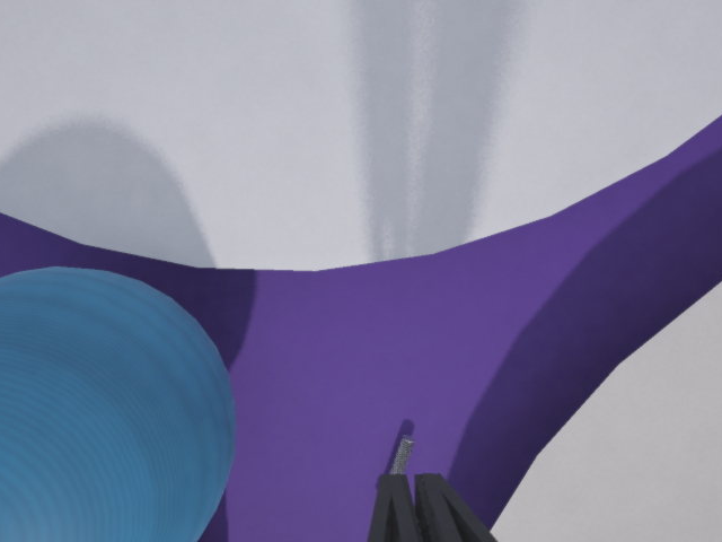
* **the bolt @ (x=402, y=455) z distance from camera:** 12.3 cm.
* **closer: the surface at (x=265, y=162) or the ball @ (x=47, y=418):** The ball @ (x=47, y=418).
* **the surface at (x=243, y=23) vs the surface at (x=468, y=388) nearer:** The surface at (x=243, y=23).
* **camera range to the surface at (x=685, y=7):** 9.6 cm.
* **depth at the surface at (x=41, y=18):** 10.0 cm.
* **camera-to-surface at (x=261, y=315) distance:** 12.1 cm.
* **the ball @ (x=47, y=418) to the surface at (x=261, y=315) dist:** 5.4 cm.
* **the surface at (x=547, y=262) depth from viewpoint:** 11.9 cm.
